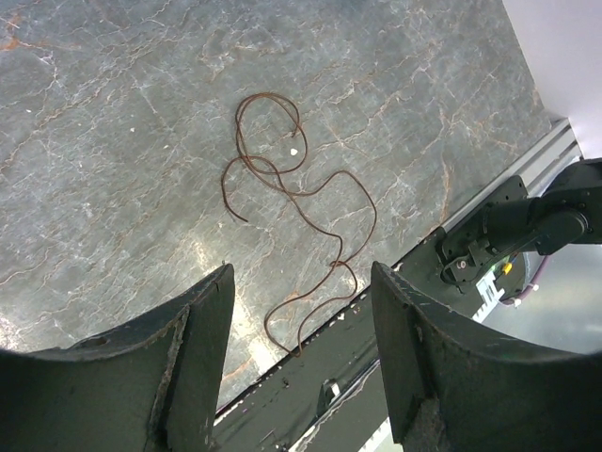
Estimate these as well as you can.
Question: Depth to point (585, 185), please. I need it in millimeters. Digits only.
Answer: 343

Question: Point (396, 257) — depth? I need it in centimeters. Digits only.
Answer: 38.8

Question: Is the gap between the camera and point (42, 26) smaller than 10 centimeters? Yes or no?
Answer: no

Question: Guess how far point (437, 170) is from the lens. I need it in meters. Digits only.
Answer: 0.436

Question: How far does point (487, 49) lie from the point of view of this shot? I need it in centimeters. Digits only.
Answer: 52.0

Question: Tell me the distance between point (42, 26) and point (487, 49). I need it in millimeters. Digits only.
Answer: 528

